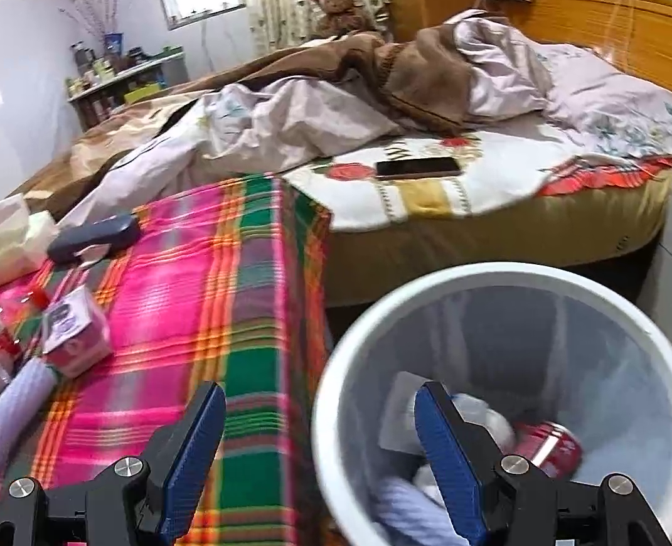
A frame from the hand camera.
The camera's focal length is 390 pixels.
| camera-nearest of the spot at pixel 299,451 and the spot at pixel 90,247 | The spot at pixel 299,451. |
| the spot at pixel 206,10 depth | 211.5 cm. |
| measured depth of the spot at pixel 268,26 | 213.3 cm. |
| spatial distance the spot at pixel 288,440 to the spot at pixel 268,26 | 261.0 cm. |
| estimated depth of the spot at pixel 553,2 | 110.3 cm. |
